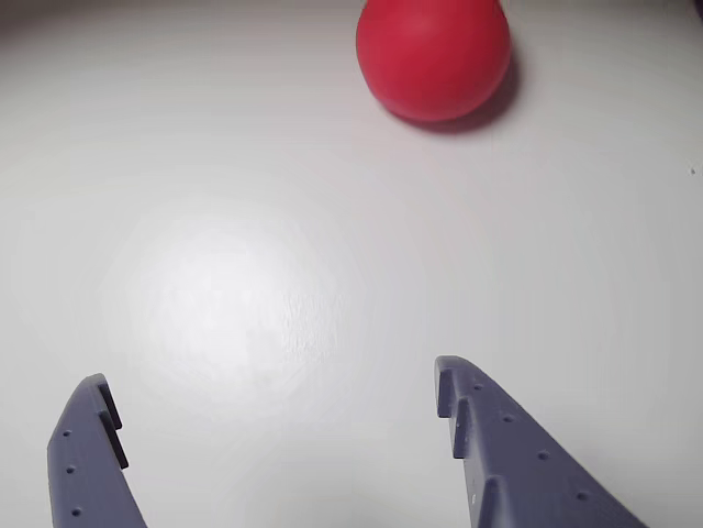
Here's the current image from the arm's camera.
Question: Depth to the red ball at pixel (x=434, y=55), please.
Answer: Depth: 214 mm.

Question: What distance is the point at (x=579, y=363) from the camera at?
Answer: Looks like 235 mm.

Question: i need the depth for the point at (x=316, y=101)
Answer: It's 271 mm away.

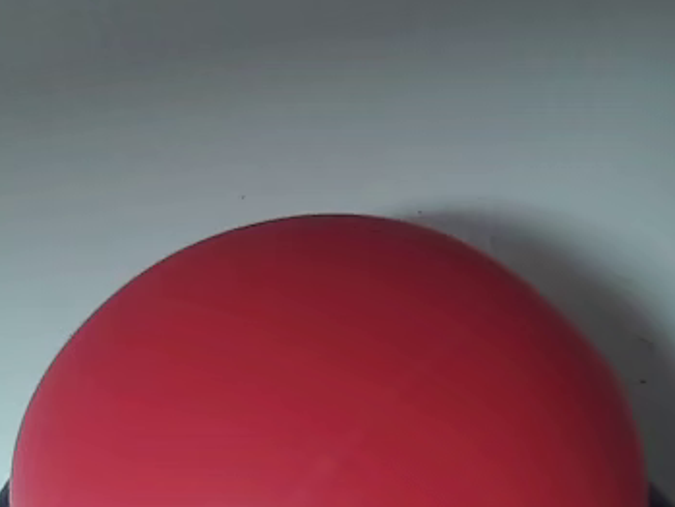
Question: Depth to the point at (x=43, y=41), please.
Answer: Depth: 161 mm.

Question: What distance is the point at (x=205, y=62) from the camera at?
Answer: Looks like 157 mm.

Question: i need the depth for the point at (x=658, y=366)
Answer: It's 136 mm away.

